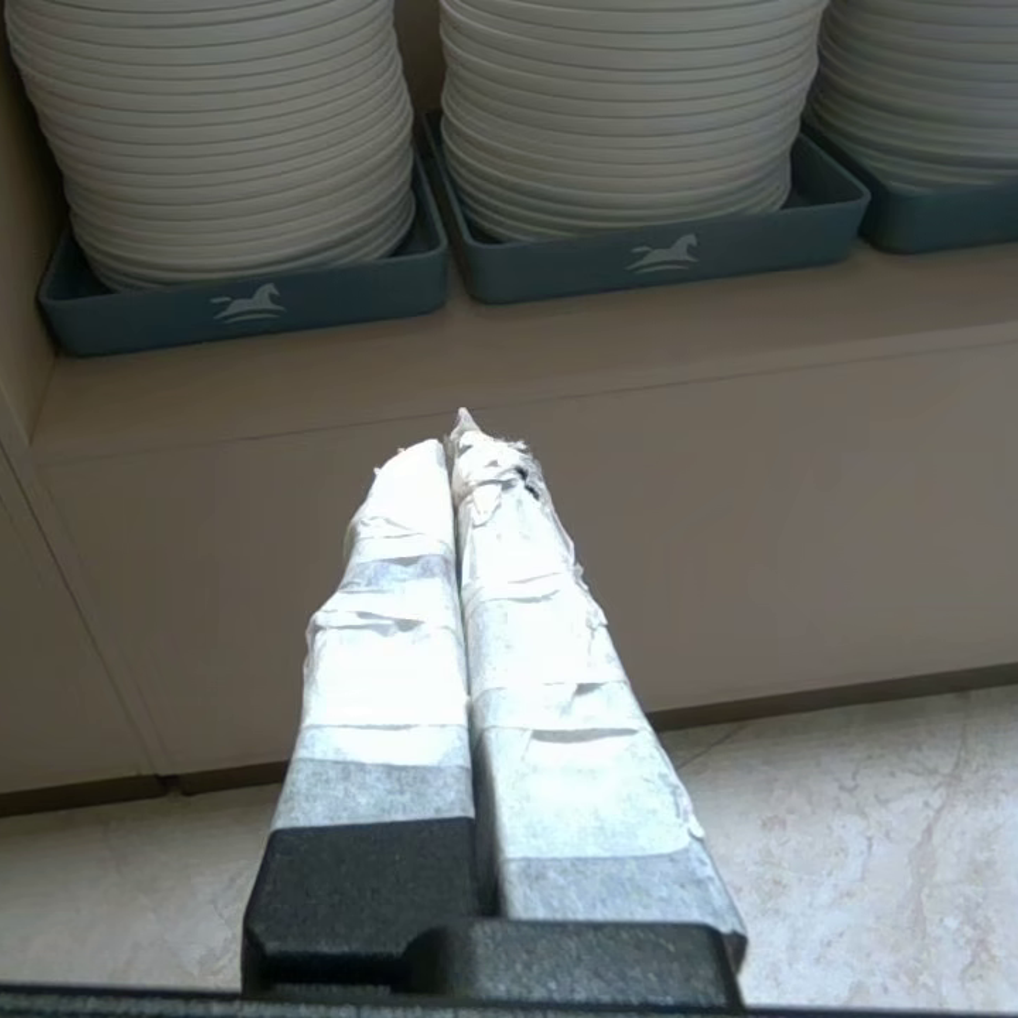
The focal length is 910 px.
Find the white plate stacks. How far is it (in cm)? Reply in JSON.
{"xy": [231, 127], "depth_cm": 50.4}
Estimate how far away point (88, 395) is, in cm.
55.0
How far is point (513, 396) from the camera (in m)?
0.526
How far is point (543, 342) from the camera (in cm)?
54.9
